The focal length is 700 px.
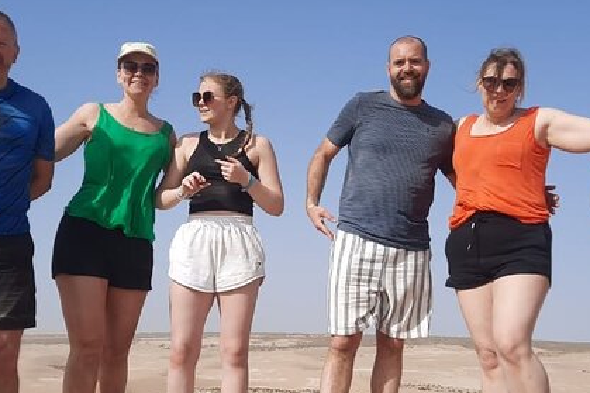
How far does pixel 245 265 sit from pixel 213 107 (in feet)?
4.05

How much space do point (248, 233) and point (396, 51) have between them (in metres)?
1.71

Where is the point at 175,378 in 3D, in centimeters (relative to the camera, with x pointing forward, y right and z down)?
(497, -87, 132)

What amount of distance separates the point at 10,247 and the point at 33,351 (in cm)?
3212

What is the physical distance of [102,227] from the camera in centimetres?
501

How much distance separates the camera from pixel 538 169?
4.71 metres

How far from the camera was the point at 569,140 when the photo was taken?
4.54 m

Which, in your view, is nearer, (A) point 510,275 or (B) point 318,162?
(A) point 510,275

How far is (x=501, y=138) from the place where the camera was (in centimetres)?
469

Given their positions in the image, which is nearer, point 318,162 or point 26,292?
point 26,292

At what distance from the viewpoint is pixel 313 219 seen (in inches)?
207

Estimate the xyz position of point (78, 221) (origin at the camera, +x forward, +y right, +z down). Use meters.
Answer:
(5.01, -1.57, 0.18)

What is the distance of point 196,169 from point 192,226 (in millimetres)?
434

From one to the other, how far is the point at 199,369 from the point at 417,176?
16868mm

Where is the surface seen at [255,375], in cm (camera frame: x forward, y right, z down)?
(1953, -112, 508)

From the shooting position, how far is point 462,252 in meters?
4.76

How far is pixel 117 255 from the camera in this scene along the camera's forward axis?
5.03 m

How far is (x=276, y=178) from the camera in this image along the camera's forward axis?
5285 millimetres

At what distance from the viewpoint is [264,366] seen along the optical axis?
70.1ft

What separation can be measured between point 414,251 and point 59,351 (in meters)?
32.7
